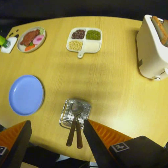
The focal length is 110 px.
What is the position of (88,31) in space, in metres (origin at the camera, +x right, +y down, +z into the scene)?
(0.037, -0.280, 0.460)

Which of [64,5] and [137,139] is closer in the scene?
[137,139]

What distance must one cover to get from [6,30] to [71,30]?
707mm

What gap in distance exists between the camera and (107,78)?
0.40 m

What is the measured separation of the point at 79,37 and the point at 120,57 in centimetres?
21.0

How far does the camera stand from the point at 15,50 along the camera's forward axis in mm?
549

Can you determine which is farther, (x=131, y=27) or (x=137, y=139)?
(x=131, y=27)

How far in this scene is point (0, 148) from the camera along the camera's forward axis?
0.05 meters

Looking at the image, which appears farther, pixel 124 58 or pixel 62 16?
pixel 62 16

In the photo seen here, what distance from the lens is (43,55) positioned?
48.7 centimetres

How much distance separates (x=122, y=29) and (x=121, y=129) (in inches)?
19.00

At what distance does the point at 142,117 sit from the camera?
1.094 ft

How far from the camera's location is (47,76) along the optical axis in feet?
1.47

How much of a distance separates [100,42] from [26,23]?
2.100ft

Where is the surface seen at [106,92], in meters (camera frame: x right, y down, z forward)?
(0.082, 0.034, 0.384)

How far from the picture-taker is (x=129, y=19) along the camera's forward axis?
443 mm

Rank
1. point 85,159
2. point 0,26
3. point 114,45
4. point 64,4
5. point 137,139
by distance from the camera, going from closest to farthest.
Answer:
point 137,139 → point 85,159 → point 114,45 → point 64,4 → point 0,26

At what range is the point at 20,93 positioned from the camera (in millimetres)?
445

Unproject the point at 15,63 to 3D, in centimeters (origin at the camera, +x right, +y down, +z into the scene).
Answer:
(-38.2, -13.8, 51.6)

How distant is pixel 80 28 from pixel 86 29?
0.106ft

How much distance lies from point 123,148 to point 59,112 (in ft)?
1.16

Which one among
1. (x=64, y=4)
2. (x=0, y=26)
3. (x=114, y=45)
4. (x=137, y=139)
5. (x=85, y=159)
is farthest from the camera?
(x=0, y=26)

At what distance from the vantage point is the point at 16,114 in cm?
43.0
